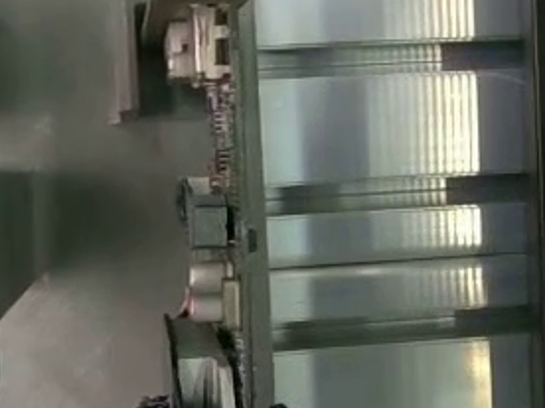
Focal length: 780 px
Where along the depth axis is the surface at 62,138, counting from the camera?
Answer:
Around 211 mm
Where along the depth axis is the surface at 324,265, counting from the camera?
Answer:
Around 233 mm
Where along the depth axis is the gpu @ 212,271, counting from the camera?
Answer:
Around 153 mm
